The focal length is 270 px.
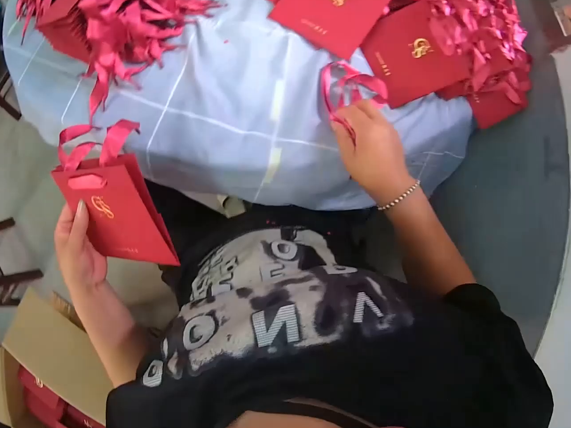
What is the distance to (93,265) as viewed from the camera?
0.913ft

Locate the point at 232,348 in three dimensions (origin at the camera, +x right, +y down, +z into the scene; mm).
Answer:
(-35, 89, 162)

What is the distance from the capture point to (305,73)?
0.339m

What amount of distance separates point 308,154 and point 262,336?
0.245m

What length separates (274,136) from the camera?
0.334 meters

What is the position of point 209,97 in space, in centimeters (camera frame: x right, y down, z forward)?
(-9.5, -14.3, 30.8)

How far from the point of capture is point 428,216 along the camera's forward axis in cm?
30.3

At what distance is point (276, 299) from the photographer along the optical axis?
7.62 inches

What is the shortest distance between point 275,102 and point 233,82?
0.061 metres

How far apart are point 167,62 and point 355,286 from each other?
0.349m

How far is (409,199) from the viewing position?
294 mm

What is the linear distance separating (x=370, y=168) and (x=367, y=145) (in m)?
0.027

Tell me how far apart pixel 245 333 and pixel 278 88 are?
295mm

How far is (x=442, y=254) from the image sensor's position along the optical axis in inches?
11.27

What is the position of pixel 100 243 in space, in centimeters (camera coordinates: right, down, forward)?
(-23.7, 4.2, 29.0)

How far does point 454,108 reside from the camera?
40.2cm

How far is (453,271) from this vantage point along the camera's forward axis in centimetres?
28.0
